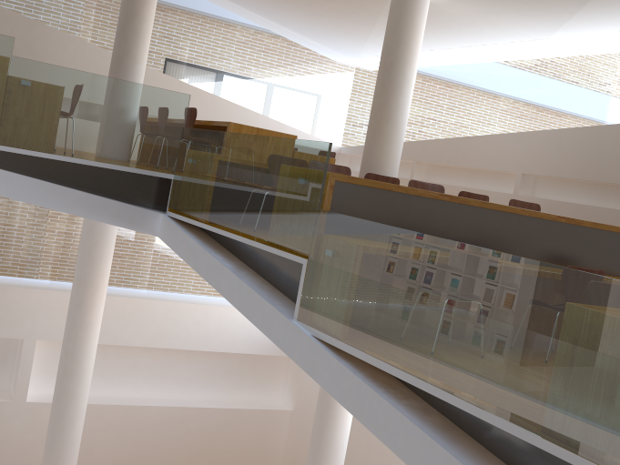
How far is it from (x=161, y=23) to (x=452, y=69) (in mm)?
4384

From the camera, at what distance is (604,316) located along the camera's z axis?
3.43m

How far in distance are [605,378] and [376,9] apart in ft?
25.1

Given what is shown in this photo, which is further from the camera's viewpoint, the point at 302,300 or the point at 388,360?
the point at 302,300

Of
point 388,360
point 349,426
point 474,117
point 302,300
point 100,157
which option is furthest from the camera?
point 474,117

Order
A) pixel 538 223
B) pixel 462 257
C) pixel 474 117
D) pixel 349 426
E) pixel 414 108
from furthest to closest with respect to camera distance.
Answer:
pixel 414 108
pixel 474 117
pixel 349 426
pixel 538 223
pixel 462 257

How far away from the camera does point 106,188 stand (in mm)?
7570

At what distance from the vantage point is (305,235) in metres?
5.50

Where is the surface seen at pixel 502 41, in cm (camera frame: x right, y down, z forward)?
(240, -238, 1001)

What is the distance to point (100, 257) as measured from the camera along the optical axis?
997cm

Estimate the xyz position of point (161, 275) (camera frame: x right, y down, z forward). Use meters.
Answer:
(-2.31, 0.66, 12.57)

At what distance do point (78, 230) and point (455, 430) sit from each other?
8704 millimetres

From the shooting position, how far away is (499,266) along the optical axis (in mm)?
3971

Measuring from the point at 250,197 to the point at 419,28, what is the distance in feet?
12.1

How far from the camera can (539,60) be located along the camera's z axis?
9646mm

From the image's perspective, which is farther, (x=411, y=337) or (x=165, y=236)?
(x=165, y=236)

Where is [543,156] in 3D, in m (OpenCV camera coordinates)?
(2.67, -0.87, 9.22)

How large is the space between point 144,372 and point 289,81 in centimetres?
522

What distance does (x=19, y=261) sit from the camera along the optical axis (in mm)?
11587

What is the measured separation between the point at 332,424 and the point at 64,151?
4237 mm

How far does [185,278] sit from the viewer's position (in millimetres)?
12758

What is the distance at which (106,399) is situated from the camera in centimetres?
1243

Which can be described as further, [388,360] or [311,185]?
[311,185]
